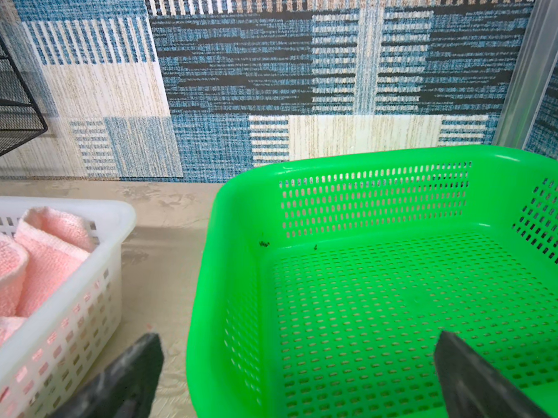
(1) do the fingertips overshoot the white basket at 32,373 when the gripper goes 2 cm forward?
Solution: No
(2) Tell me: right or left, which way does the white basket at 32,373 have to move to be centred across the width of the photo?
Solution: Right
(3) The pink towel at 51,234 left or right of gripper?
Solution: Left
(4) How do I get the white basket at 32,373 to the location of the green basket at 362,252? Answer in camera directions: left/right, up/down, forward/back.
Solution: 24 cm to the right / 4 cm up / 17 cm forward
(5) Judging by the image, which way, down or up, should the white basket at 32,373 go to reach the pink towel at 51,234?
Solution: Up
